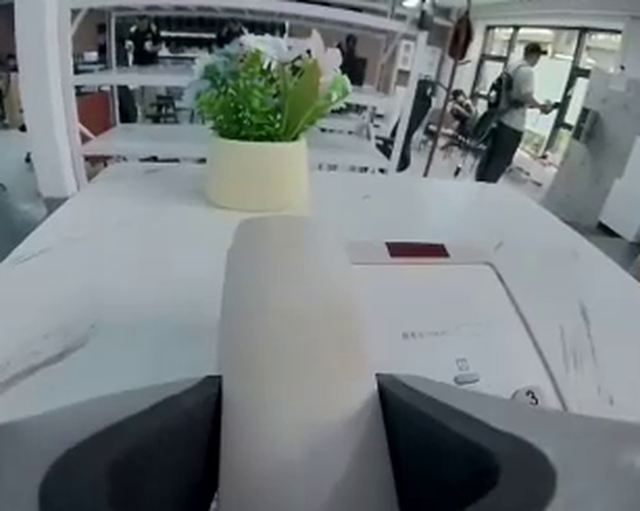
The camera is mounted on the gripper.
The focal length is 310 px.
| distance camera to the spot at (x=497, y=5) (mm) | 3705 |
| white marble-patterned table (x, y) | (x=53, y=307) |
